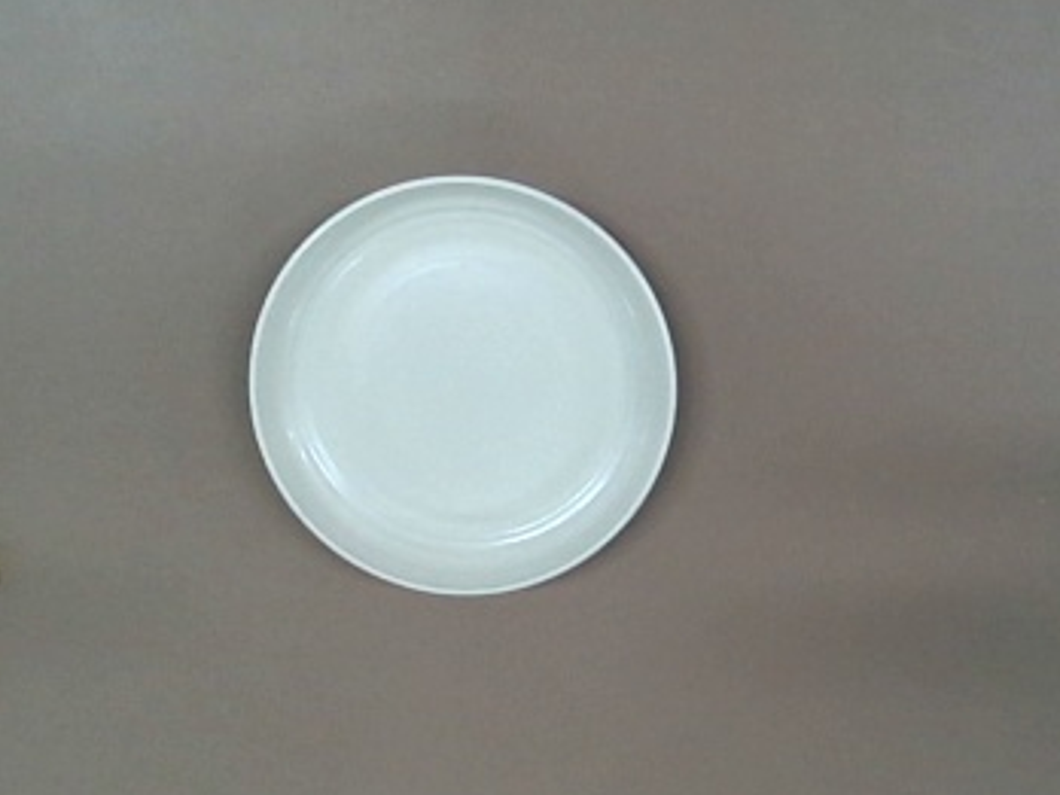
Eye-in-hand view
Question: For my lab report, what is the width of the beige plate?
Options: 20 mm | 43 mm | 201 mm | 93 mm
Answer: 201 mm

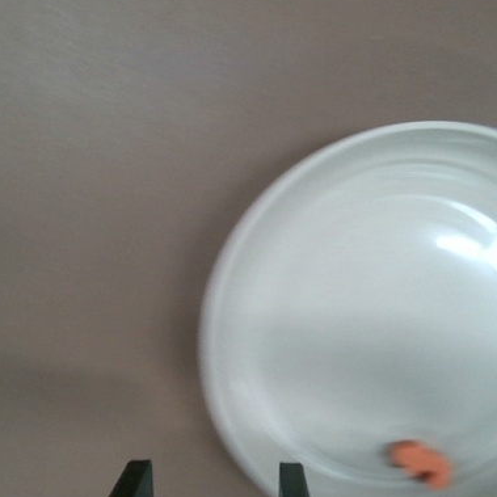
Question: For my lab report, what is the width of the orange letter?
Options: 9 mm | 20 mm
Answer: 20 mm

